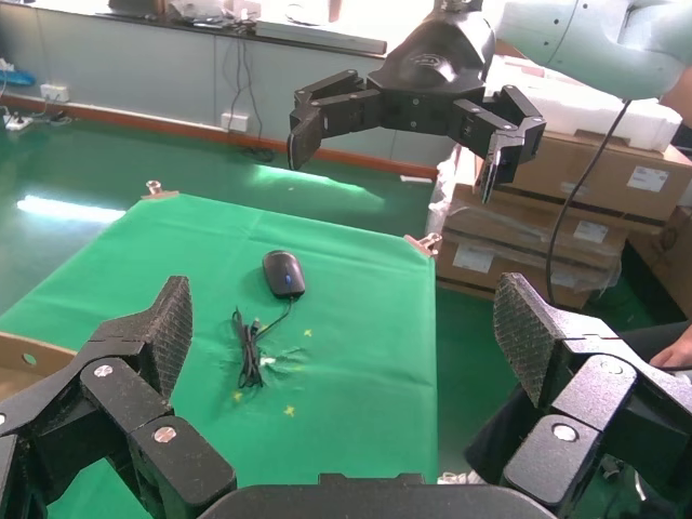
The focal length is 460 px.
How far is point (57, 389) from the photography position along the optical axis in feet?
0.312

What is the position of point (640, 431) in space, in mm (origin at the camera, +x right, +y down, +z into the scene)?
(61, 36, 104)

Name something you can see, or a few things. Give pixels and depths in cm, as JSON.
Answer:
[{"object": "mouse", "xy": [284, 271], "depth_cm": 69.1}]

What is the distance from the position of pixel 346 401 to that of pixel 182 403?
0.190 metres

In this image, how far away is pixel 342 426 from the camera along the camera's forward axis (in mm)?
522

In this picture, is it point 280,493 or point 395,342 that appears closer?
point 280,493

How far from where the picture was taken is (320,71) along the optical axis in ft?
8.015

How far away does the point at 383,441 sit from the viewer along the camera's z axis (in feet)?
1.694

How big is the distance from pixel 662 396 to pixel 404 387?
491mm

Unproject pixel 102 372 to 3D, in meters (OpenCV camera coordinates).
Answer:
(-0.054, 0.025, 0.098)

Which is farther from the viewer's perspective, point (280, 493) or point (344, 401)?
point (344, 401)

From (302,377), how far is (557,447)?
0.503 metres

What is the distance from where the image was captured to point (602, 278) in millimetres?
1643

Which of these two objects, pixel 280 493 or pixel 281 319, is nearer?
pixel 280 493

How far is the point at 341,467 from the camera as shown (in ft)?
1.589

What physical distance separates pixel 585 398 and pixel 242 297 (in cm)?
59.9

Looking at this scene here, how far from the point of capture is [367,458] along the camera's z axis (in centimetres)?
49.6

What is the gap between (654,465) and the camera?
105 millimetres
